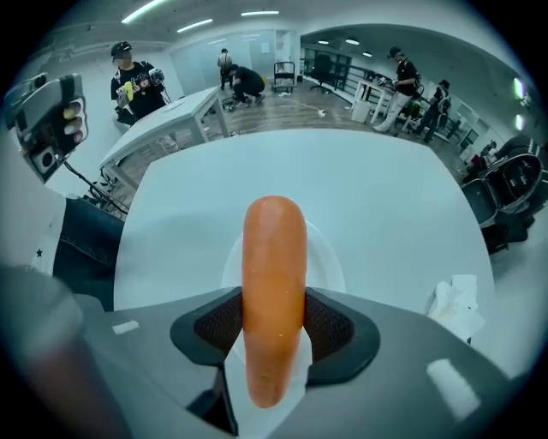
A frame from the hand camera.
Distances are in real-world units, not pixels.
[INFO] distance between the spot at pixel column 362, row 191 and the spot at pixel column 338, row 218: 3.0 inches
[INFO] the spot at pixel column 190, row 194 distance from the spot at pixel column 300, row 111: 99.7 inches
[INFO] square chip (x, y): Not visible
[INFO] pixel of the orange sausage: column 274, row 284
